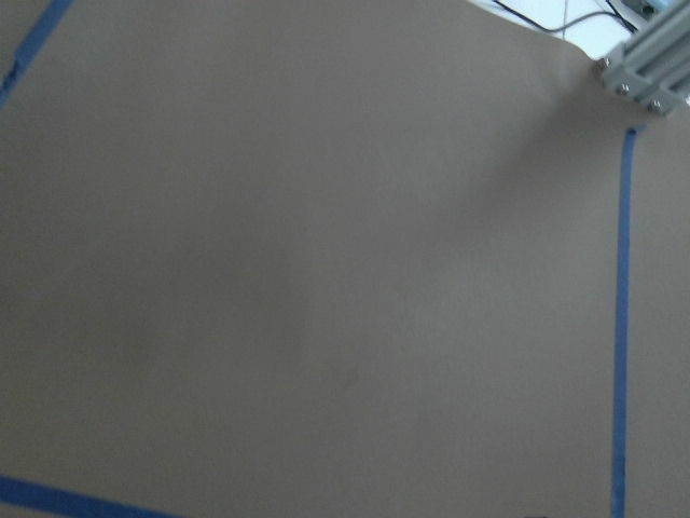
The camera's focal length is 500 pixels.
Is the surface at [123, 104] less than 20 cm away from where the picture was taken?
No.
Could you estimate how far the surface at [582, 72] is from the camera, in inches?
16.0 in from the camera.
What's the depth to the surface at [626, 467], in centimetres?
Roughly 29.8 cm.
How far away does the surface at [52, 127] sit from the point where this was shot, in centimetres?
26.2 cm.
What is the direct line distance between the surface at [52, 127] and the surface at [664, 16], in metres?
I get 0.408 m.
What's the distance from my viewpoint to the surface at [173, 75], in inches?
11.6 in from the camera.
